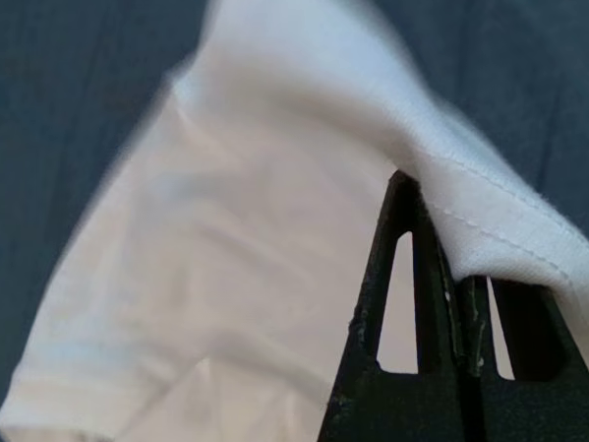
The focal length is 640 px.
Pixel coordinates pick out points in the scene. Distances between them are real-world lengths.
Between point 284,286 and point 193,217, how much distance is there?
4.3 centimetres

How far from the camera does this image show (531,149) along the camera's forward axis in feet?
0.762

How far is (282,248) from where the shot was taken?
0.234m

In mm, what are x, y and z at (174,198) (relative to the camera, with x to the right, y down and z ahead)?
(-44, -9, 246)

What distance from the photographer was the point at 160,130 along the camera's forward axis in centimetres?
27.9

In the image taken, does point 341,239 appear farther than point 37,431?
No

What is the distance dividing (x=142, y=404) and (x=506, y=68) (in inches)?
7.66

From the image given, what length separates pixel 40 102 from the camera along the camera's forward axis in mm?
298

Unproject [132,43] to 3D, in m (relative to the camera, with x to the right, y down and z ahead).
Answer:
(-0.069, -0.077, 0.284)

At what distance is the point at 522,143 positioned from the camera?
0.233 m

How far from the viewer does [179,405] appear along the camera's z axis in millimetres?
256

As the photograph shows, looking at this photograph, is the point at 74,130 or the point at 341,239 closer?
the point at 341,239

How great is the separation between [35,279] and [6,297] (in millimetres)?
18

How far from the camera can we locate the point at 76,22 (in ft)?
0.954

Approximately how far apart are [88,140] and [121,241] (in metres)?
0.060

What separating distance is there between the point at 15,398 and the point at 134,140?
4.91 inches

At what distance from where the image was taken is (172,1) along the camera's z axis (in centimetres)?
27.8

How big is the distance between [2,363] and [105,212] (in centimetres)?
9.1

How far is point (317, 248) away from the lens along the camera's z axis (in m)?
0.230

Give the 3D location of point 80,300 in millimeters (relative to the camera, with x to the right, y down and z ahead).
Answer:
(-85, 32, 270)
